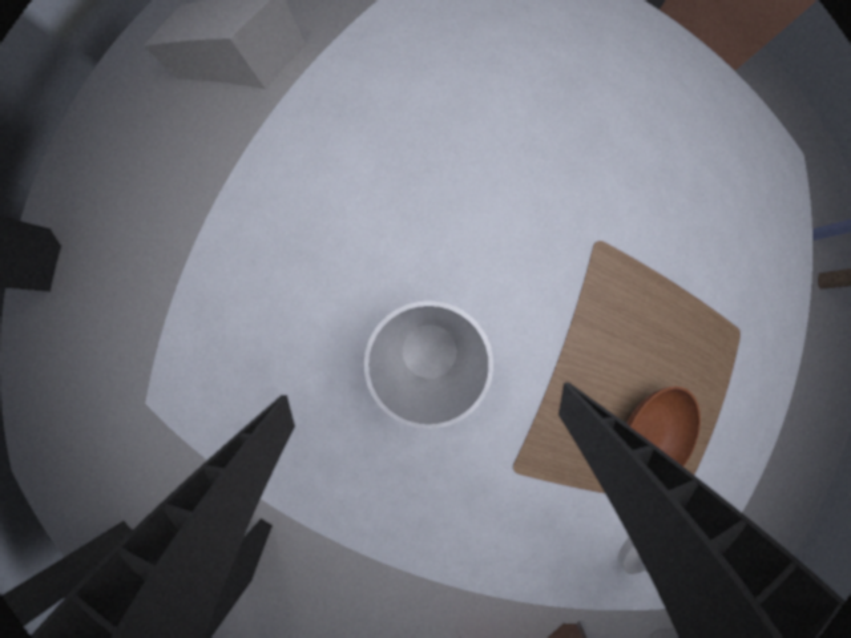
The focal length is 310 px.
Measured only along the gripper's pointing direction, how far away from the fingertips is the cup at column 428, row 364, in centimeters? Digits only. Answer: 19.1
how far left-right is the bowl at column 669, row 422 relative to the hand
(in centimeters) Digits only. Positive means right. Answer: 31.1
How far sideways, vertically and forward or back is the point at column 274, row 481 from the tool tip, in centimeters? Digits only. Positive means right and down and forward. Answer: [-17.9, 21.7, 15.7]
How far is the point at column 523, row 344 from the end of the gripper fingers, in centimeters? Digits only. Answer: 22.9
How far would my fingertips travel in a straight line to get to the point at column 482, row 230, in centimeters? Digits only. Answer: 24.9
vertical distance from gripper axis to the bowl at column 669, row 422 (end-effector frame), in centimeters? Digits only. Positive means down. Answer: 14.9
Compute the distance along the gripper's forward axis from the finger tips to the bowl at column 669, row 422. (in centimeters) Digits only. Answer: 15.0
